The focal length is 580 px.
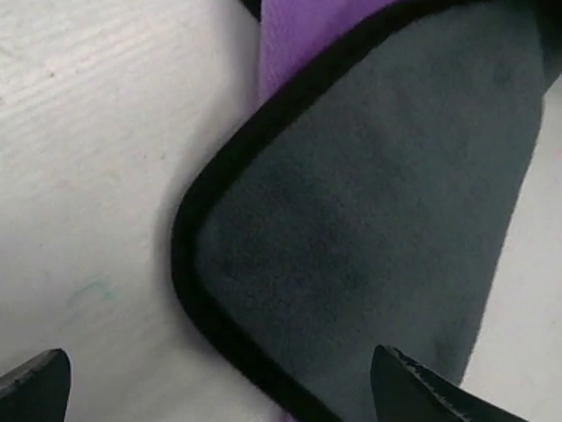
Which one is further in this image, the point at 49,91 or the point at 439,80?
the point at 439,80

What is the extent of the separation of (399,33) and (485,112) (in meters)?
0.045

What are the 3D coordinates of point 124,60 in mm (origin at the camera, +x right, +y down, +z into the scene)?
(-48, -46, 179)

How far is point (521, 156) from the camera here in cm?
22.5

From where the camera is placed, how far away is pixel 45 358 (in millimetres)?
127

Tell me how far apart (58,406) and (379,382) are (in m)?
0.077

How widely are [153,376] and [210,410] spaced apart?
0.082 feet

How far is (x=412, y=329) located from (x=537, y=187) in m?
0.113

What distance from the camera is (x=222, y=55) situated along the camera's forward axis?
0.642 feet

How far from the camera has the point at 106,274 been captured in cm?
17.7

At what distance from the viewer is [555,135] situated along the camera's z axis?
0.921ft

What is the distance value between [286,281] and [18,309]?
0.273ft

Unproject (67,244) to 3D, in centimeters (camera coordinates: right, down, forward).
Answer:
(-6.4, 1.0, 17.1)

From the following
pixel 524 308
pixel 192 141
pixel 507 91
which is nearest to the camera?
pixel 192 141

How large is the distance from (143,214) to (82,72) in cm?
4.6

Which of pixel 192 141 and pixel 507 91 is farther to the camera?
pixel 507 91

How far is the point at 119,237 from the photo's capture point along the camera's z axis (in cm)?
17.9

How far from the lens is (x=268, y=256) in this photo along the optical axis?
18.9 centimetres

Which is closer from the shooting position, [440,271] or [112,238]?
[112,238]

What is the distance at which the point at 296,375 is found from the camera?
191 mm

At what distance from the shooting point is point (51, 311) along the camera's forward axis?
0.169m

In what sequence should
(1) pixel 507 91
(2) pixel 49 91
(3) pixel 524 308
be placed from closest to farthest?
(2) pixel 49 91 → (1) pixel 507 91 → (3) pixel 524 308

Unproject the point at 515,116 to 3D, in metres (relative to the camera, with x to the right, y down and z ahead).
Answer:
(0.087, -0.035, 0.223)
